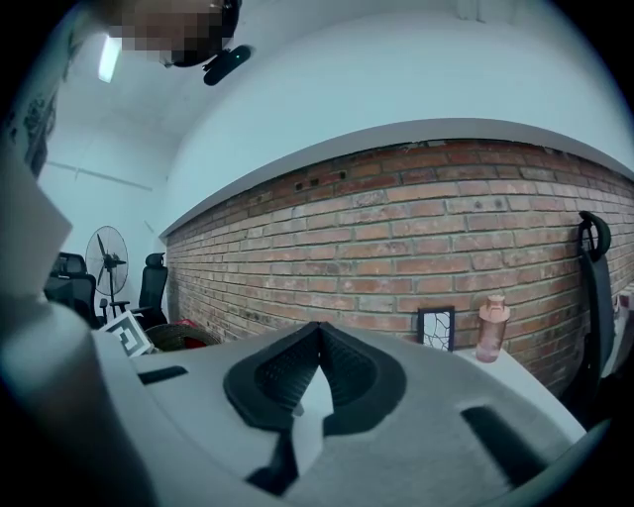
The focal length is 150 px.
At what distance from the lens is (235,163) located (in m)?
0.626

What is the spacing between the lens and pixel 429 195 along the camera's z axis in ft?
1.271

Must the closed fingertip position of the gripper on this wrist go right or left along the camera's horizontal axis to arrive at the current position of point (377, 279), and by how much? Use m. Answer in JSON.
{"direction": "right", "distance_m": 0.194}

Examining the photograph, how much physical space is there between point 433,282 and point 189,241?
66.61 inches

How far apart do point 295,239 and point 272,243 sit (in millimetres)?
122

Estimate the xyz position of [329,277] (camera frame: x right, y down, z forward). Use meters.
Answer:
(0.040, 0.094, 0.516)

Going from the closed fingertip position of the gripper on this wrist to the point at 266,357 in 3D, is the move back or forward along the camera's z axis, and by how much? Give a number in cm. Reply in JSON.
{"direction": "back", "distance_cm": 4.5}

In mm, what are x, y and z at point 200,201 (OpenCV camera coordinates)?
(-743, -314, 776)

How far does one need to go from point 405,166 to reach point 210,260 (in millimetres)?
1183

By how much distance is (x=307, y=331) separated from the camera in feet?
0.312

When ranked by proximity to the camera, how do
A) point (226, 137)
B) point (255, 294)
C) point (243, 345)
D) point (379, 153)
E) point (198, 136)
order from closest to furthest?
point (243, 345), point (379, 153), point (255, 294), point (226, 137), point (198, 136)

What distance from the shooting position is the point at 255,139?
578mm

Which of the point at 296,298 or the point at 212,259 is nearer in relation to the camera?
the point at 296,298

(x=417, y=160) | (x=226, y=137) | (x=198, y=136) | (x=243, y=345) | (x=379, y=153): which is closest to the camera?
(x=243, y=345)

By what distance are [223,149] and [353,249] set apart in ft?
3.171

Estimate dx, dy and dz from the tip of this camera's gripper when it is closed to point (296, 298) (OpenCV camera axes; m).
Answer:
(-0.077, 0.134, 0.460)

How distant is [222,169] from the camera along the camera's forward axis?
2.249 feet

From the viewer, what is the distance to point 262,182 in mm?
716

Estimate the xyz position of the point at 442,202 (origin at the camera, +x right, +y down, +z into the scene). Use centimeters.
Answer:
(38.1, -14.9, 36.8)

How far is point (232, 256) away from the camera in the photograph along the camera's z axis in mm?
772

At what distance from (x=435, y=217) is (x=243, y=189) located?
33.02 inches

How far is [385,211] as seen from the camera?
44.8cm

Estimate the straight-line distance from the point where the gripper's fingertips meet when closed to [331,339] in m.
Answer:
0.023

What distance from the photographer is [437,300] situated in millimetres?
358

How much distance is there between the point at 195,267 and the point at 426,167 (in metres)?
1.539

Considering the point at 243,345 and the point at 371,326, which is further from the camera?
the point at 371,326
